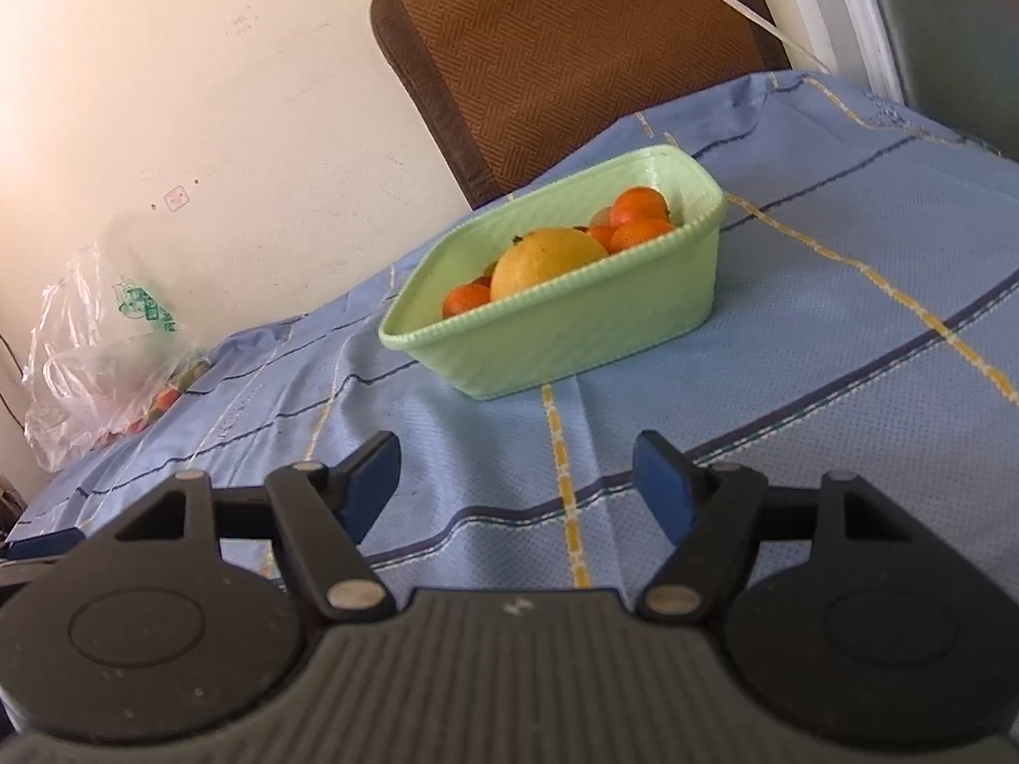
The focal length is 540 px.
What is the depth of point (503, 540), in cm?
17.6
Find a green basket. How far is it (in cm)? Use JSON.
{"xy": [599, 321], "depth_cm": 22.5}
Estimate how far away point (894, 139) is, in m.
0.299
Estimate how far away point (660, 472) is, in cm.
10.6
